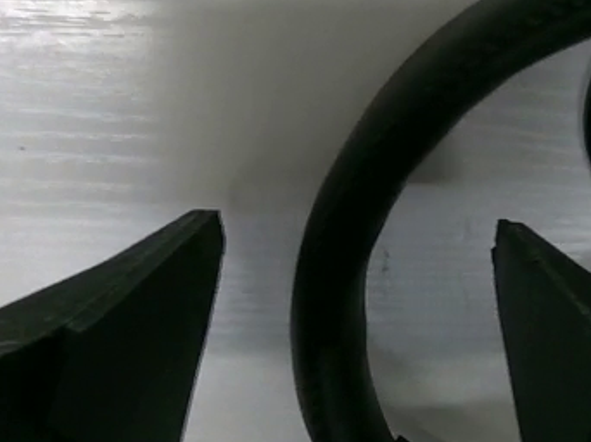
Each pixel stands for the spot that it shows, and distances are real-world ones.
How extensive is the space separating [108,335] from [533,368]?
0.065 meters

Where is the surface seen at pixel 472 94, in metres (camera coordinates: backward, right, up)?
(-0.114, 0.031, 0.022)

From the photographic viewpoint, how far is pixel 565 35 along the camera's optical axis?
0.109 m

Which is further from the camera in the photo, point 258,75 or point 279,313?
point 279,313

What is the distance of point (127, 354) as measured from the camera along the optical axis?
0.350 feet

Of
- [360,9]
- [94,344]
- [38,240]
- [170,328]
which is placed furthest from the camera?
[38,240]

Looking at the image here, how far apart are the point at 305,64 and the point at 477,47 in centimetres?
5.1

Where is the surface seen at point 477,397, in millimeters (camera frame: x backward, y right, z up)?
(-191, 51, -50)

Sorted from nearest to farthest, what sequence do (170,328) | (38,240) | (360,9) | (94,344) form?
1. (94,344)
2. (170,328)
3. (360,9)
4. (38,240)

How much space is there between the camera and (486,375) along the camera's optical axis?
0.617 ft

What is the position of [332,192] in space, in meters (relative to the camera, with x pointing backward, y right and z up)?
(-0.127, 0.007, 0.005)

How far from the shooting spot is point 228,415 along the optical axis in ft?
0.633

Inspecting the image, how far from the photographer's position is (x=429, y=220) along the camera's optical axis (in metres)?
0.169

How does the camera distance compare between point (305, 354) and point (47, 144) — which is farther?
point (47, 144)

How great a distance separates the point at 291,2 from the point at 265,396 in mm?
104

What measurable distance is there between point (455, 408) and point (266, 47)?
0.113m

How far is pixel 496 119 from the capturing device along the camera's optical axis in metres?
0.158

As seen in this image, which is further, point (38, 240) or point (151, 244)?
point (38, 240)

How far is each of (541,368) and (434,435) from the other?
0.102 metres

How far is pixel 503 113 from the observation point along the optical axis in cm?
15.8

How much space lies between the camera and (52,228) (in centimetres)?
17.1

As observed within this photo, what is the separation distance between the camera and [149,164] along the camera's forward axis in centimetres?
16.4

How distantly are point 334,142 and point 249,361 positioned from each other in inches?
2.53
